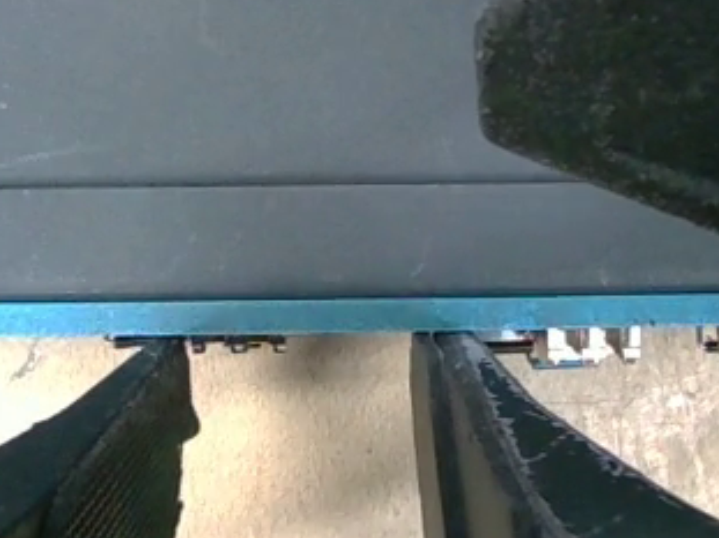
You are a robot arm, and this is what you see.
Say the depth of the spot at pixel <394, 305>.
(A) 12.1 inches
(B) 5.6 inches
B
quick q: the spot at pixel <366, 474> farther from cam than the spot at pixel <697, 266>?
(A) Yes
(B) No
A
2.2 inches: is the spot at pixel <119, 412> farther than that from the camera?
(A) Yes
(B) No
A
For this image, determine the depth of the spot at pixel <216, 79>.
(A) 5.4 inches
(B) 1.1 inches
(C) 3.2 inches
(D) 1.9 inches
A
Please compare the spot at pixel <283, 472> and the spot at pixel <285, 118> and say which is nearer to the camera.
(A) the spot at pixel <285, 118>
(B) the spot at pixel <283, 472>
A
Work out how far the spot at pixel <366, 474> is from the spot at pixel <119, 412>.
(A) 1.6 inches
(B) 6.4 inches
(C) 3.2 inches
C
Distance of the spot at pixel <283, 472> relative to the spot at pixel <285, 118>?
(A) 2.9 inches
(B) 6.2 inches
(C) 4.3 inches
A
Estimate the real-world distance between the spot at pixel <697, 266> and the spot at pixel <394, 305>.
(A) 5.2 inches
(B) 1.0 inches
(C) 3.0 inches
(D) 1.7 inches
D
